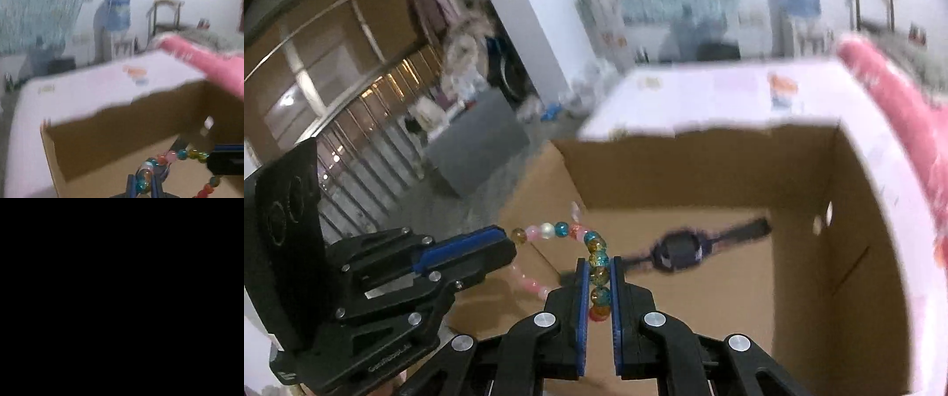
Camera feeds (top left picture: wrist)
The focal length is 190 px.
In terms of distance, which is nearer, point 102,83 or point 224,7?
point 102,83

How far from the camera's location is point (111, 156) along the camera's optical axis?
0.979 ft

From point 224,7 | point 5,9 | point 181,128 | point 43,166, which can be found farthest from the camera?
point 224,7

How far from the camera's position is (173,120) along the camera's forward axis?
13.09 inches

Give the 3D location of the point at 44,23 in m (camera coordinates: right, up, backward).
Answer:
(-0.754, 0.763, -1.660)

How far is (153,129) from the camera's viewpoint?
1.038ft

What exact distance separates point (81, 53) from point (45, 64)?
40.3 centimetres

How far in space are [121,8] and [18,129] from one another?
5.220 ft

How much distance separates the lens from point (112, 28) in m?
1.795

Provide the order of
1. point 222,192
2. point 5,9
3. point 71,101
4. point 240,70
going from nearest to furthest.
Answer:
point 222,192
point 71,101
point 240,70
point 5,9

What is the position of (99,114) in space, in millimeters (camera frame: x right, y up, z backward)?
(-30, -21, -254)

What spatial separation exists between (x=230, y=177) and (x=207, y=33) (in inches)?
28.04

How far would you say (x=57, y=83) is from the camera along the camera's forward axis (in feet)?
1.969

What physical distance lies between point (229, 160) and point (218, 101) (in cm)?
23.4

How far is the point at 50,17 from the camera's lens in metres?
1.654

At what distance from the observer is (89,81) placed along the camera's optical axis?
1.948 feet

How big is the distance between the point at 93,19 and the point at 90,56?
408 mm

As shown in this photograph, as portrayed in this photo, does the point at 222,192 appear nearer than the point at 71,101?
Yes

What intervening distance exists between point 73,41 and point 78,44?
2.63 inches

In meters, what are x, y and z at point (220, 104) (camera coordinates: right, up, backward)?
(0.181, -0.004, -0.321)

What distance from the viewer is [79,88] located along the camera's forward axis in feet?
1.822

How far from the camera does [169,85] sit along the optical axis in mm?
536

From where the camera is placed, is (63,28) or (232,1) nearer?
(63,28)
